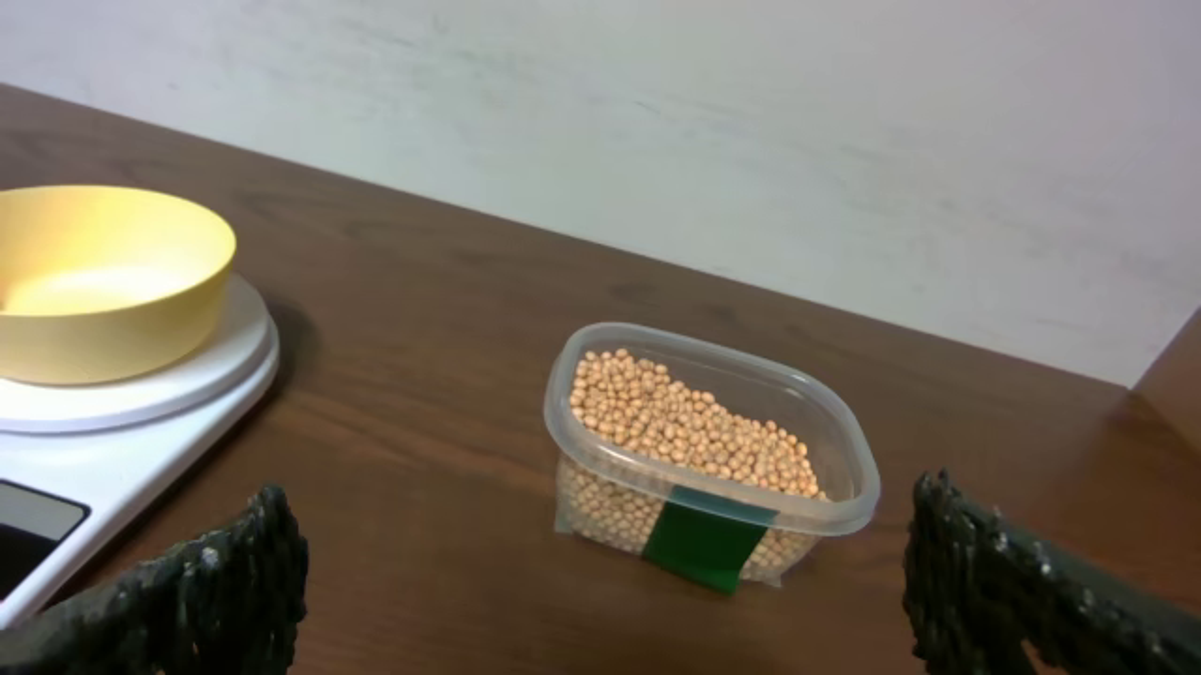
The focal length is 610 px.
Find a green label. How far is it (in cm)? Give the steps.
Location: (702, 542)
Opposite edges: (660, 513), (749, 553)
Apparent size = sqrt((749 - 660)**2 + (553 - 513)**2) = 98 px
True size ~ 4.5 cm
Depth = focal length * true size / apparent size = 610 * 4.5 / 98 = 28.0 cm
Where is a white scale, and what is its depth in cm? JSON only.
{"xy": [102, 441], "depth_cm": 25.8}
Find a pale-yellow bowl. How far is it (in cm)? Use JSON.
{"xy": [115, 252], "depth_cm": 30.8}
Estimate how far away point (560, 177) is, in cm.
58.8
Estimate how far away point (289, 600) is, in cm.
8.9
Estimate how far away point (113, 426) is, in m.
0.256
